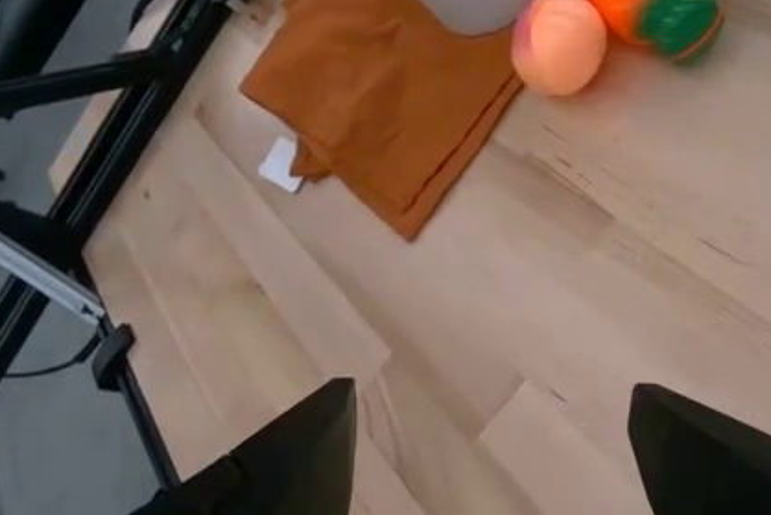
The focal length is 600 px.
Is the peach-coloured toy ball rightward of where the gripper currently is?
yes
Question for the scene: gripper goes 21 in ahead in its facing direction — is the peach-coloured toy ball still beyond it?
no
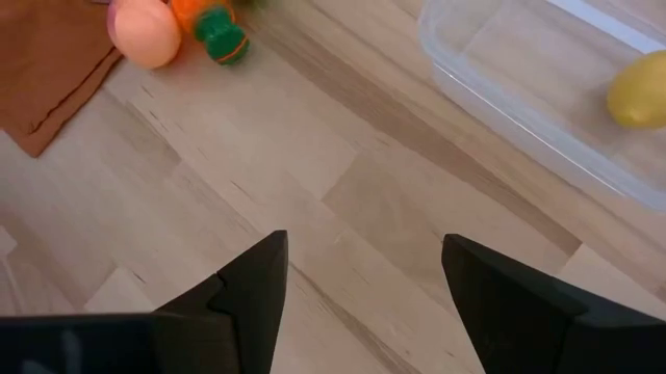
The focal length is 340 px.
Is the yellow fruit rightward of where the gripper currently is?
yes
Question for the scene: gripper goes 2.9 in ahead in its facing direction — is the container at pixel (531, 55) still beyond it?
yes
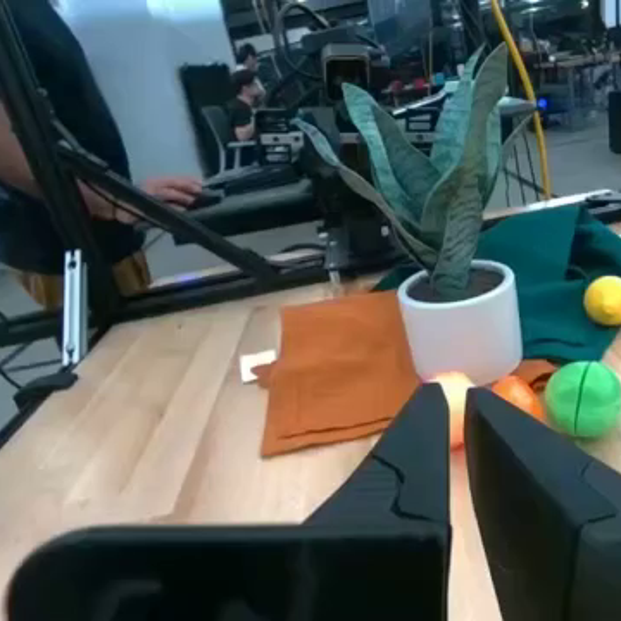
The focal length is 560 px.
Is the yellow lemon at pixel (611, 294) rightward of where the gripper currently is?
yes
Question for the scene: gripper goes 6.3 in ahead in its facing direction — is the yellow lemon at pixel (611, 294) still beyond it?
yes
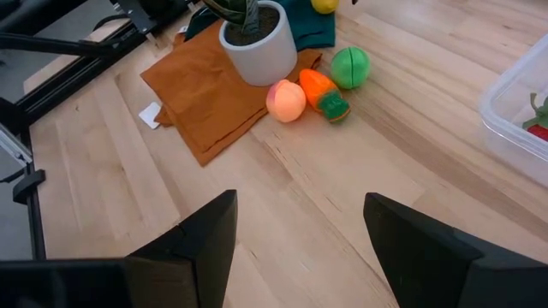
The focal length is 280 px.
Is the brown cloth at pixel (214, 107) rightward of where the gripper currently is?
no
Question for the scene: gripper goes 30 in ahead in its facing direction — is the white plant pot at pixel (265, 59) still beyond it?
no
